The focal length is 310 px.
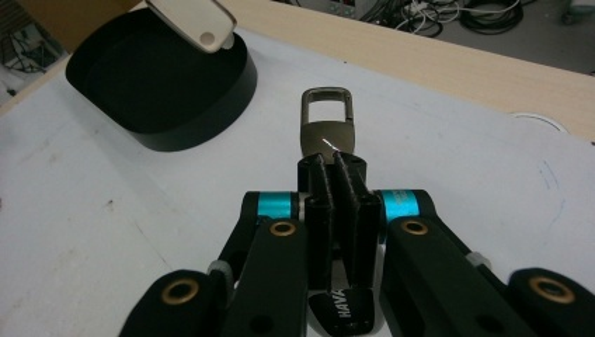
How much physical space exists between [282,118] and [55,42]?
2.144 meters

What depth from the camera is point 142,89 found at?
0.368 meters

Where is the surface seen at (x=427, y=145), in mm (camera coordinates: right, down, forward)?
(98, -17, 230)

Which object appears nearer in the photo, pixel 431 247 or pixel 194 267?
pixel 431 247

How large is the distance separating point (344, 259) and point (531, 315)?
44 millimetres

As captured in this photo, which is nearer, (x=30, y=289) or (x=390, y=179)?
(x=390, y=179)

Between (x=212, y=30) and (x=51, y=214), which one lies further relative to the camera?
(x=51, y=214)

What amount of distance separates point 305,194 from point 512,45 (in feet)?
4.392

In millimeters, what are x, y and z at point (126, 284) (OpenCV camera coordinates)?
(-131, 89, 232)

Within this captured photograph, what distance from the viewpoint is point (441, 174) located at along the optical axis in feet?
0.702

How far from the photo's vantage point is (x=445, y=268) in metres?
0.057

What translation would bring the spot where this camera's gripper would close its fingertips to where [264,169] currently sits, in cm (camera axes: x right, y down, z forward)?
(-3.6, -0.5, 14.4)

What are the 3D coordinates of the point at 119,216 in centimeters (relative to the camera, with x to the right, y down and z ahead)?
(-15.8, 4.4, 27.0)

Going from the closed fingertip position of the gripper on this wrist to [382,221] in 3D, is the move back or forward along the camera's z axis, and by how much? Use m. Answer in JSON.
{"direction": "back", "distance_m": 0.031}

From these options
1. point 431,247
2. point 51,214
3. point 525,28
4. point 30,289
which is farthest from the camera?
point 525,28

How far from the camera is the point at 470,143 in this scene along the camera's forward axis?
0.221 meters

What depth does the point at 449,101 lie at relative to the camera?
24.5cm

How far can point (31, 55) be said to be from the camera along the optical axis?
1.707m

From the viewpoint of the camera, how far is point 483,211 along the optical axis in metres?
0.194

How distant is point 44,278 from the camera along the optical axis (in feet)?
0.839

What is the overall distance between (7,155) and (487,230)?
0.513m

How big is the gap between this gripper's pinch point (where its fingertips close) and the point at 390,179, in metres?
0.125

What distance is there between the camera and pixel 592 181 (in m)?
0.186

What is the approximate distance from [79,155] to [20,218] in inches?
3.18

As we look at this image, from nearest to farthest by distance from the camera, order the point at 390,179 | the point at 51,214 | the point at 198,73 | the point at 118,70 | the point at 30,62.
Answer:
the point at 390,179, the point at 51,214, the point at 198,73, the point at 118,70, the point at 30,62

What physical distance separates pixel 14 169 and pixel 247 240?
0.420 metres

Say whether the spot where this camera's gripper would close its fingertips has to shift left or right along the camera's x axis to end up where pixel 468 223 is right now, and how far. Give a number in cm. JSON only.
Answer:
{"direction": "right", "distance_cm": 9.9}
